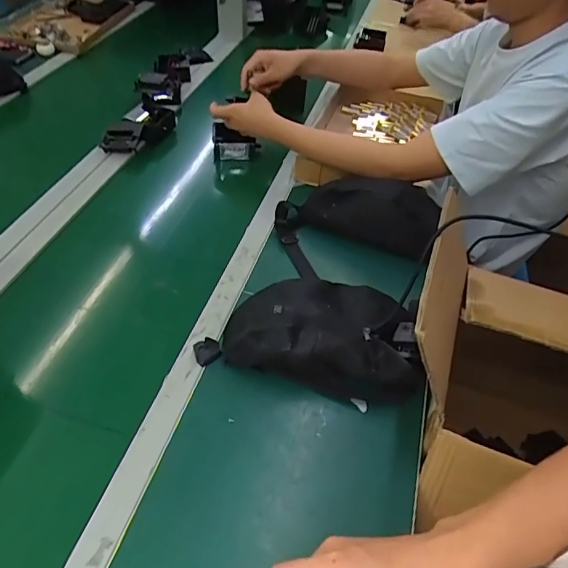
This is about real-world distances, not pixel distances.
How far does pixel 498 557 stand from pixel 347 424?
30.2cm

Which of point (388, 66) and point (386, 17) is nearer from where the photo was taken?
point (388, 66)

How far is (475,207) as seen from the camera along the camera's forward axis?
2.767 feet

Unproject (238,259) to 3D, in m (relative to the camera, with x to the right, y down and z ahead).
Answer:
(-0.075, -0.040, 0.772)

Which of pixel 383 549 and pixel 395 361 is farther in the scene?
pixel 395 361

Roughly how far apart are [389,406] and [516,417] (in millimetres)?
462

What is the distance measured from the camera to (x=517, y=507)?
32.8cm

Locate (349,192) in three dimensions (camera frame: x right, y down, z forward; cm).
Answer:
(11.3, -15.7, 79.6)

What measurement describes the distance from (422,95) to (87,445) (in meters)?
1.047

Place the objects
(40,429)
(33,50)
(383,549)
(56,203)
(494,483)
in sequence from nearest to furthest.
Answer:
(383,549) < (494,483) < (40,429) < (56,203) < (33,50)

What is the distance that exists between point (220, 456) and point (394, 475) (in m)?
0.228

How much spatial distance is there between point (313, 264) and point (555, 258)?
3.538 ft

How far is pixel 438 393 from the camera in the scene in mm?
511

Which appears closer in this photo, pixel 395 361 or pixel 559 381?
pixel 395 361

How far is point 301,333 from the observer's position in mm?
596

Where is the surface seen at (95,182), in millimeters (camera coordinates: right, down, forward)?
(-397, -215, 976)

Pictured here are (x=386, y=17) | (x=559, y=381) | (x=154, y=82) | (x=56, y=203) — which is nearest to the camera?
(x=559, y=381)

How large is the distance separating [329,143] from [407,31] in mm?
927

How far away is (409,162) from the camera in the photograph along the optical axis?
2.741 ft

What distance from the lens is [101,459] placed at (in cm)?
76.8

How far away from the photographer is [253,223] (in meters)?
0.816

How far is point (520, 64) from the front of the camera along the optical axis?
2.512 feet

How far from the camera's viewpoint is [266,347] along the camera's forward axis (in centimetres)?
59.2
